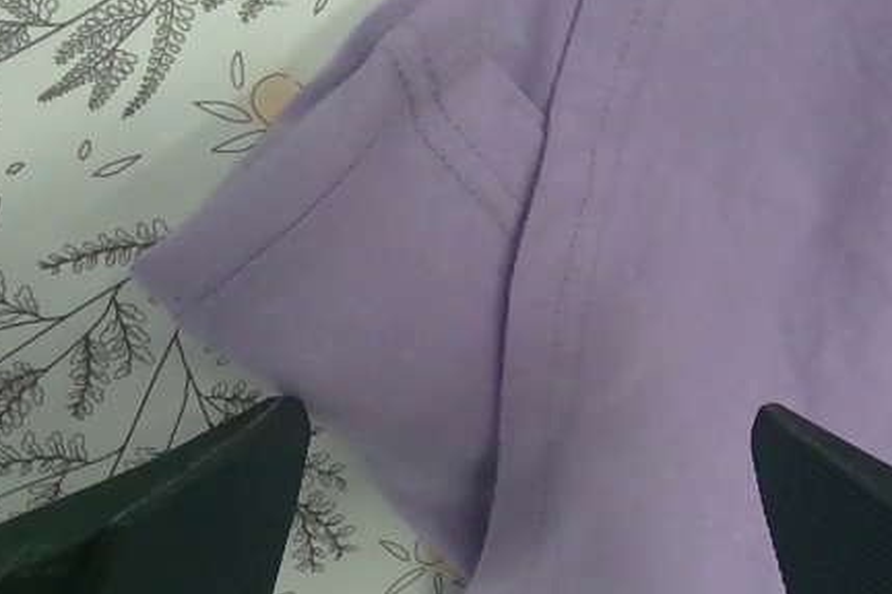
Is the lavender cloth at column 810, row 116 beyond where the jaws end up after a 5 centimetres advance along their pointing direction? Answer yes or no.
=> Yes
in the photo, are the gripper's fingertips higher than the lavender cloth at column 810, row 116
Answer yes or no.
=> No
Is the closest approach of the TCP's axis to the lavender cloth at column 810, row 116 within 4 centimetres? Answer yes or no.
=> No
